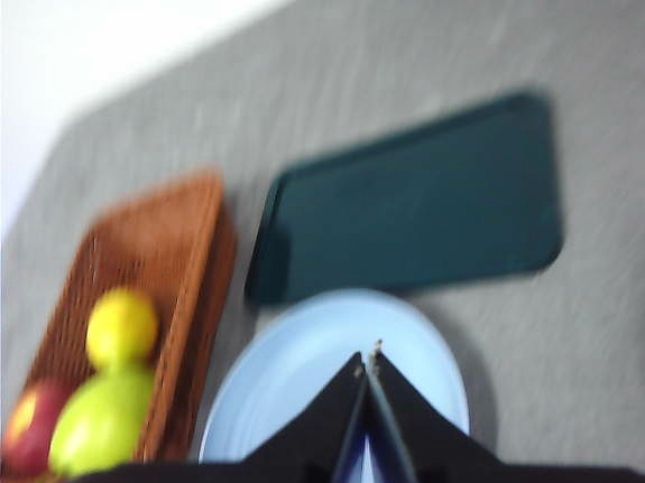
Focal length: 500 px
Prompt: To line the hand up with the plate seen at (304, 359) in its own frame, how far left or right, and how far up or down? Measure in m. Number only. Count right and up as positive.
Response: -0.048, -0.129

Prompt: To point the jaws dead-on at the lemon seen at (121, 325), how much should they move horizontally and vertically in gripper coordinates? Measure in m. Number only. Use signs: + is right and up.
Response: -0.214, -0.135

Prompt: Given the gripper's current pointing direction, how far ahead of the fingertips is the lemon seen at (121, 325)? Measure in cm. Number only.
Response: 29.0

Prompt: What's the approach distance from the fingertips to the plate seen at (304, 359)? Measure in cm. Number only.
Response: 22.4

